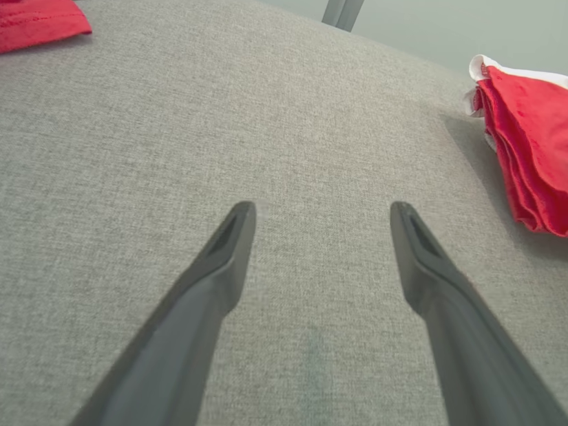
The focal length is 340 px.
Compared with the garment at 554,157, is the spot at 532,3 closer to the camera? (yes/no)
No
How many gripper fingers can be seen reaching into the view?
Two gripper fingers can be seen.
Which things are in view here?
In view are a grey fabric surface, a folded red and white cloth, part of another red cloth, and two dark gripper fingers.
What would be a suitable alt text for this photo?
An open gripper hovers over a grey fabric surface, with red cloth near the upper corners.
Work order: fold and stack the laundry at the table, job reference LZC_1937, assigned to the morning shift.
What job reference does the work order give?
The work order gives the job reference LZC_1937.
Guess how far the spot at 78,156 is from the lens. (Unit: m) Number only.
0.167
